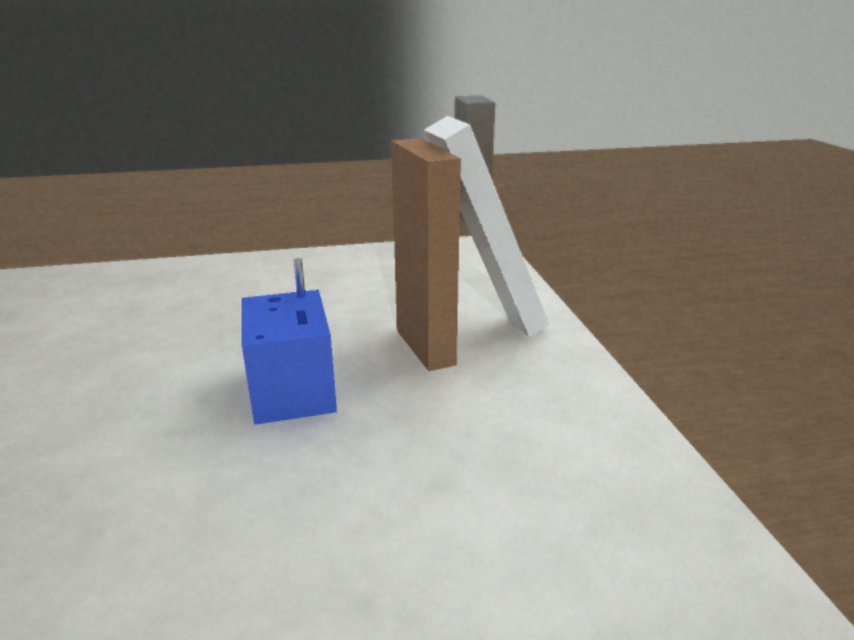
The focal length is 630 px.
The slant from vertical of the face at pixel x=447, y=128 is 65°.
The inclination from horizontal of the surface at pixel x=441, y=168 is 90°.
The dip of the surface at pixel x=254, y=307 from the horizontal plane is 0°.
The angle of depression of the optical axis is 27°.
